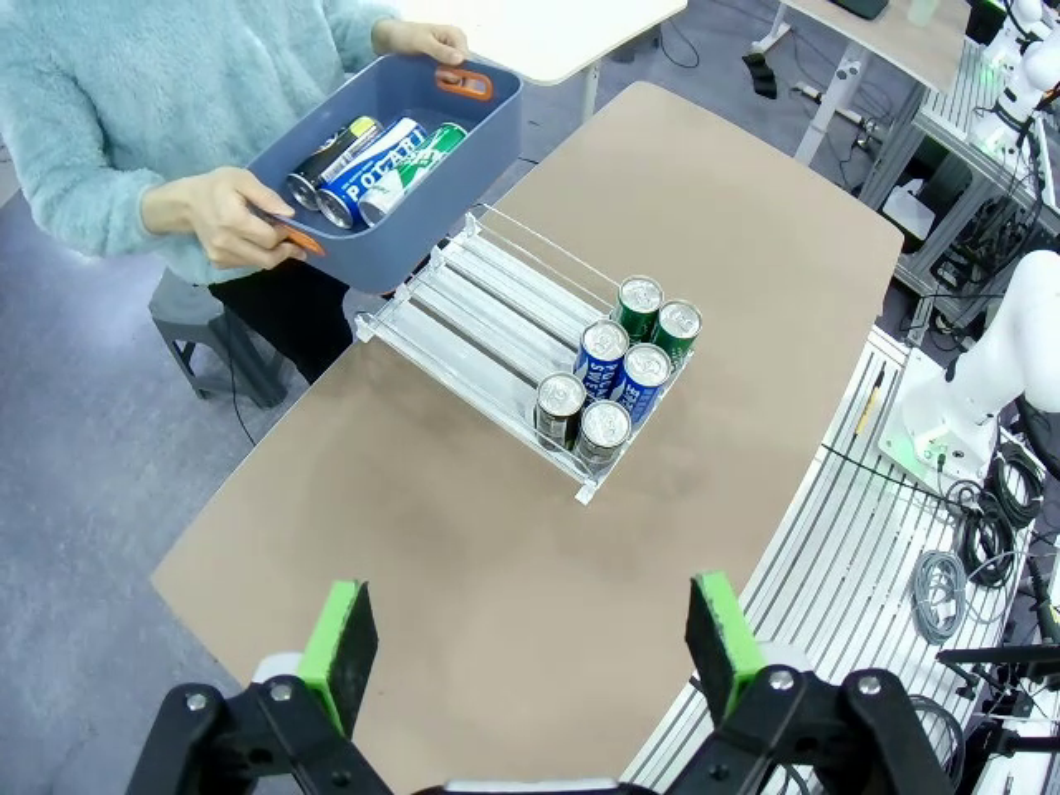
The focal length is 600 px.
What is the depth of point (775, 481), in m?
0.728
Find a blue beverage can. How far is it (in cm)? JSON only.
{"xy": [605, 340], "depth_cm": 63.4}
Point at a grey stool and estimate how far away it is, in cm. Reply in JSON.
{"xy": [189, 315], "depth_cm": 131.8}
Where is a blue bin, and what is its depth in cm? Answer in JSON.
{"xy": [376, 257], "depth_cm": 57.3}
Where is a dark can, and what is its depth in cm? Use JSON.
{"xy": [560, 393], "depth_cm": 62.5}
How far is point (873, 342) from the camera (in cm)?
99.1
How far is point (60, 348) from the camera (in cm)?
171.8
